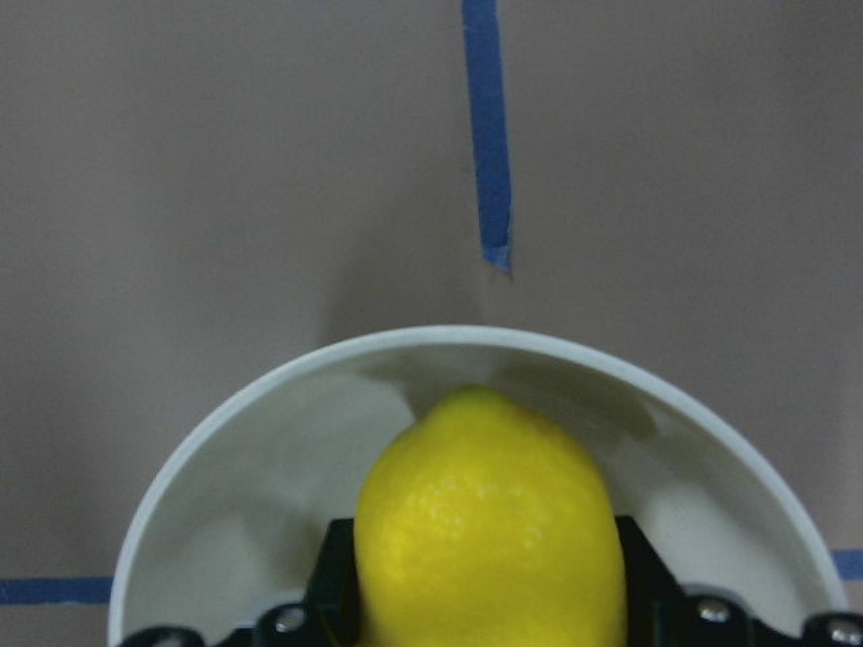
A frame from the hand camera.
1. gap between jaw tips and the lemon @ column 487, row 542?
4 centimeters away.
